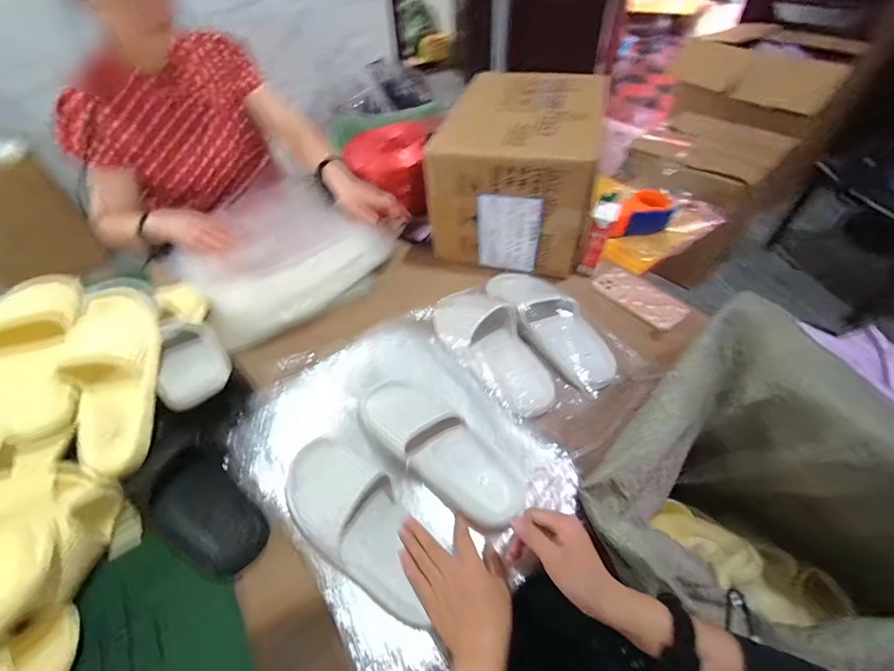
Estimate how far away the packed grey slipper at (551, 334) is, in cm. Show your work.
Edges: (504, 272), (600, 389)
Physical size parallel to the image plane ≈ 26.5 cm
Size in the image = √((600 - 504)² + (389 - 272)²) = 151 px
Focal length ≈ 390 px
Distance from the camera = focal length × physical size / size in the image = 390 × 26.5 / 151 = 68.4 cm
